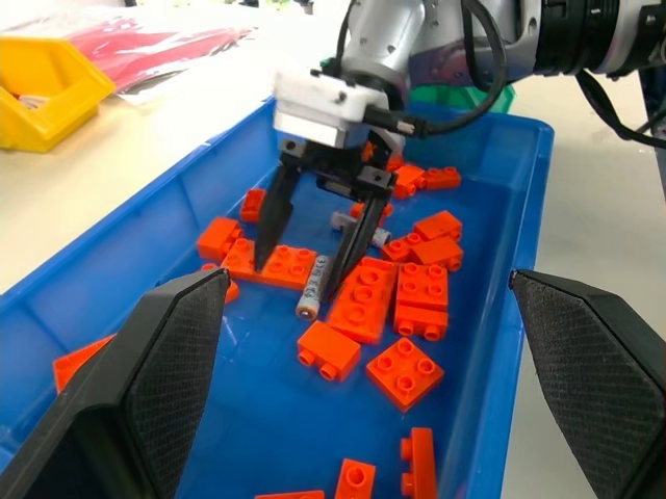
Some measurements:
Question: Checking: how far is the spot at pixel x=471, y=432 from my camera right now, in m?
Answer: It's about 0.145 metres away.

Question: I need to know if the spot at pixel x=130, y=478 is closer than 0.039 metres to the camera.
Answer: No

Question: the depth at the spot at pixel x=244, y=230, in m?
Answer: It's 0.306 metres away.

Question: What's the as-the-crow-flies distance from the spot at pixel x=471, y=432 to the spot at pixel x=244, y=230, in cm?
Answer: ~21.4 centimetres

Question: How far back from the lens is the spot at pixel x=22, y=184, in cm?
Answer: The camera is 38.8 centimetres from the spot at pixel x=22, y=184.

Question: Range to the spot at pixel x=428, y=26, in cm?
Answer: Somewhere near 23.6 centimetres.

